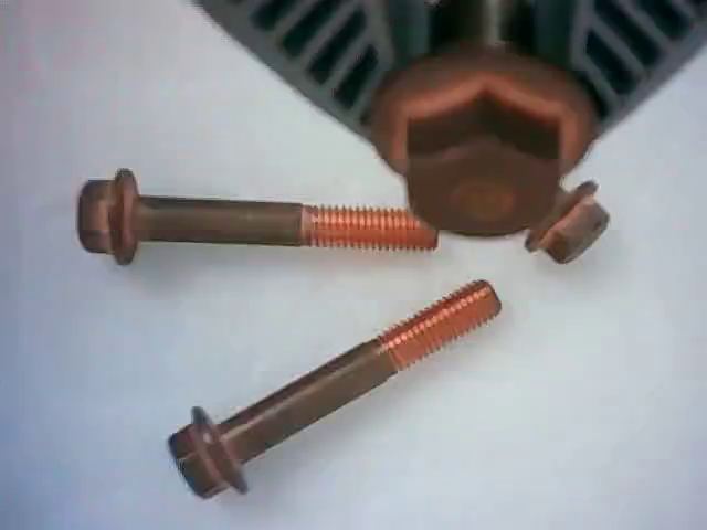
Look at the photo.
The z-distance from the camera to the point at column 588, row 263 is 23.0 cm.
The z-distance from the camera to the point at column 703, row 328 is 22.8 cm.
The z-distance from the camera to the point at column 393, row 318 is 23.3 cm.
The z-distance from the camera to the point at column 603, row 253 is 22.9 cm.
The z-distance from the camera to the point at column 592, row 260 is 23.0 cm.
The z-distance from the camera to the point at column 705, row 405 is 23.2 cm.
The direct distance between the point at column 703, row 328 and the point at column 592, row 260 works out to 5.9 cm.
